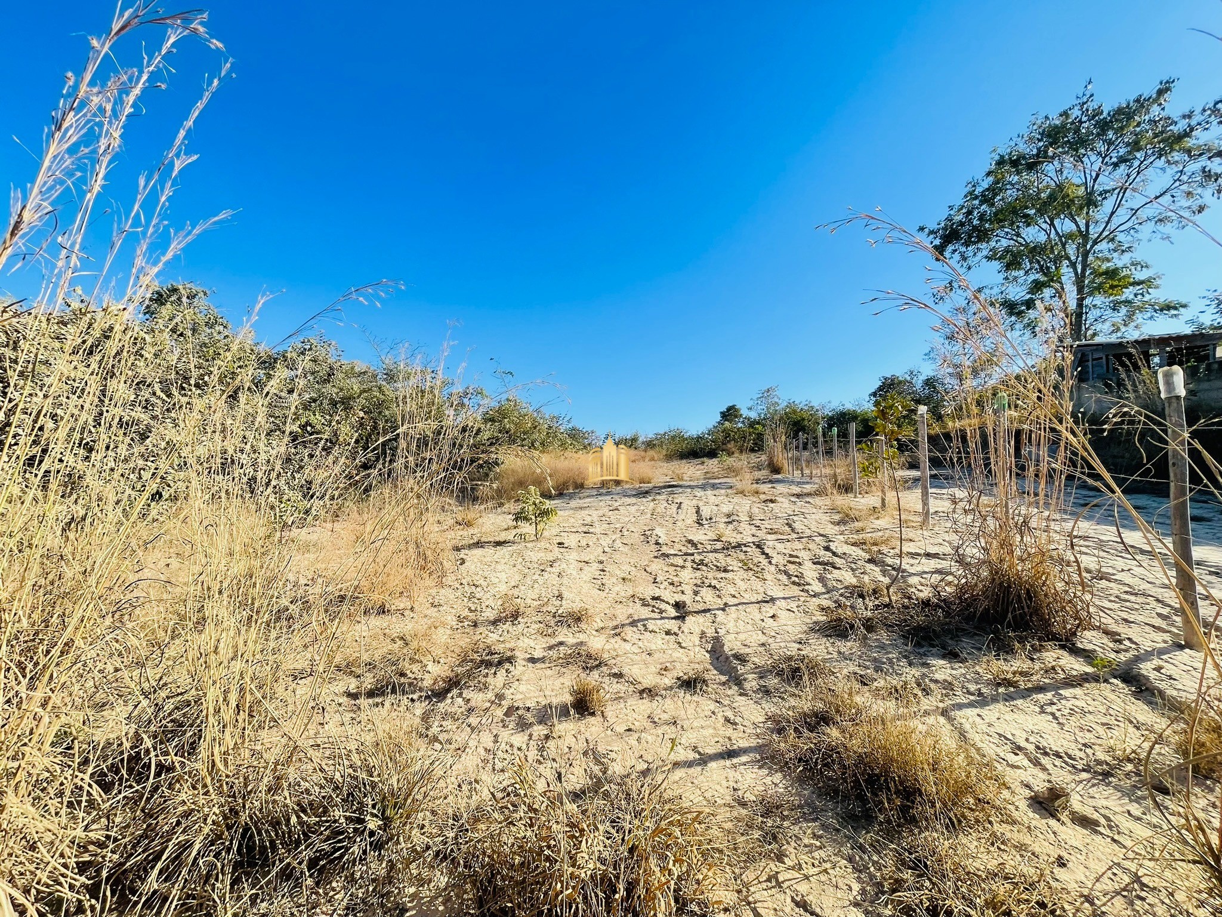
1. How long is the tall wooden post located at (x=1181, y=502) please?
~137 centimetres
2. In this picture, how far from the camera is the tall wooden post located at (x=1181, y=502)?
~257 centimetres
